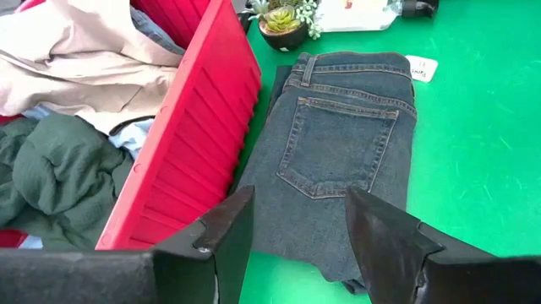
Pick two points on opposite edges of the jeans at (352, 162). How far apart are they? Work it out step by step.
Actual size ≈ 21.5 cm
Endpoints: (266, 125), (407, 186)
Size in the image = √((407 - 266)² + (186 - 125)²) = 154 px
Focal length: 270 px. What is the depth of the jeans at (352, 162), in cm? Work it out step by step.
Depth = focal length × actual size / size in the image = 270 × 21.5 / 154 = 37.7 cm
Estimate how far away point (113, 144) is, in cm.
45.4
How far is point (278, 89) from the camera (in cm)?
47.8
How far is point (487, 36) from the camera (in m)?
0.447
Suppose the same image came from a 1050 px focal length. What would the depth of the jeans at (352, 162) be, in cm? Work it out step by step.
Depth = focal length × actual size / size in the image = 1050 × 21.5 / 154 = 146.6 cm
